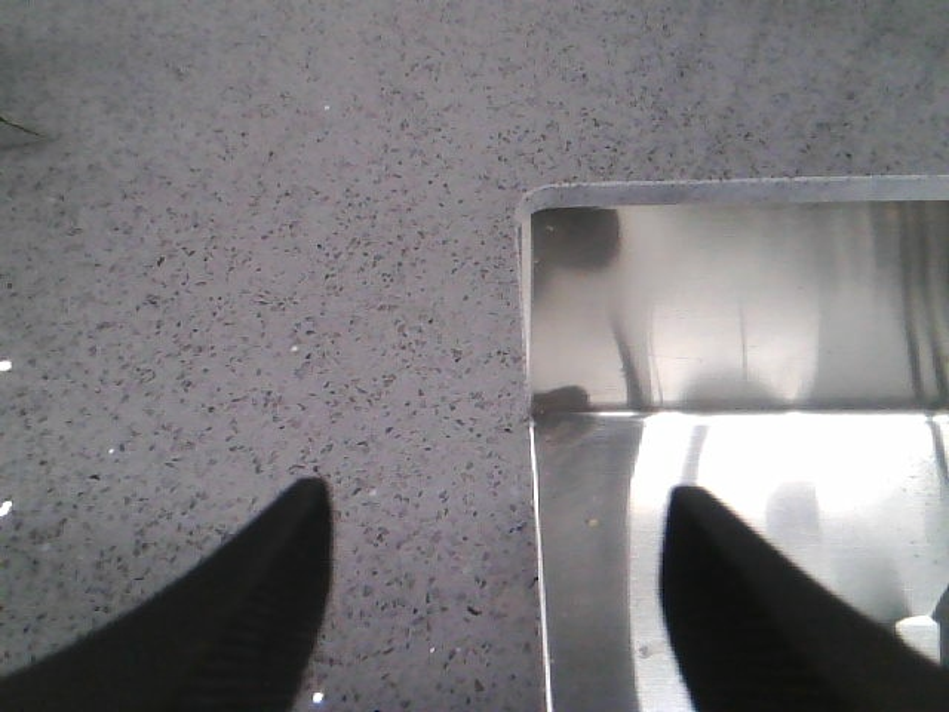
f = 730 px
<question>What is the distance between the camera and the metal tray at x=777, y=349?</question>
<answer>18.9 inches</answer>
